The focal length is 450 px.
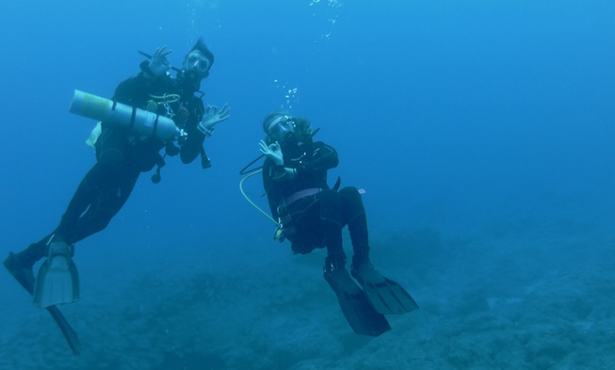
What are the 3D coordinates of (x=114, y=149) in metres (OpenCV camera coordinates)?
(-2.40, -0.45, 5.46)

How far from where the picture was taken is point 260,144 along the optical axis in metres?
5.51

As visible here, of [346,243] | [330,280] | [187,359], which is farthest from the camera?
[346,243]

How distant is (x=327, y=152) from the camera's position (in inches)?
219

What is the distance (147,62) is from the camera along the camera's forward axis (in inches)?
227

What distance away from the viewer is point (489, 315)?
34.4ft

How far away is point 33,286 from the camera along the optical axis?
5.07 meters

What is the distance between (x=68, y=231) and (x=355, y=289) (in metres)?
3.42

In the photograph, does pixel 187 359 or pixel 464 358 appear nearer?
pixel 464 358

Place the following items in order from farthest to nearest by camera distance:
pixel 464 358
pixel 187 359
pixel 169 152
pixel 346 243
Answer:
pixel 346 243 > pixel 187 359 > pixel 464 358 > pixel 169 152

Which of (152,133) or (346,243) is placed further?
(346,243)

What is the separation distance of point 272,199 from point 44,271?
8.82 feet

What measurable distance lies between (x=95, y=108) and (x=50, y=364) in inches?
339

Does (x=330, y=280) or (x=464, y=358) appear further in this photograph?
(x=464, y=358)

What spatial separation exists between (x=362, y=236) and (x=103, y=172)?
3.20m

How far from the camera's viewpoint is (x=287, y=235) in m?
5.40

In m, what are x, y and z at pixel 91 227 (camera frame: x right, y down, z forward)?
(-2.70, 0.53, 5.46)

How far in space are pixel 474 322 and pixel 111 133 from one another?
8626 millimetres

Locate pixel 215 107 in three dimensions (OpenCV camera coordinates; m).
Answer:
(-1.32, -1.10, 6.40)

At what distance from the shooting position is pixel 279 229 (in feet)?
18.1

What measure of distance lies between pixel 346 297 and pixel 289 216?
1.17 meters

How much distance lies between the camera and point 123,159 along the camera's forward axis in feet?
18.1

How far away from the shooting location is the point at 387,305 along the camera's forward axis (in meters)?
4.58
